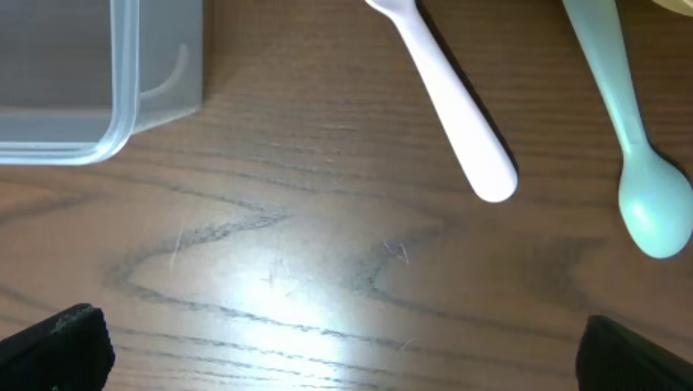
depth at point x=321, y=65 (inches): 9.6
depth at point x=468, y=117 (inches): 9.4
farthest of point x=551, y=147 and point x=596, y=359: point x=551, y=147
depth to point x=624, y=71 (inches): 9.1
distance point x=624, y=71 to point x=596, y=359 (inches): 7.3
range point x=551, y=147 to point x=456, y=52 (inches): 2.6
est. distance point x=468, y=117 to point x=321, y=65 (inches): 3.0
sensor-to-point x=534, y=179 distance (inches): 9.8
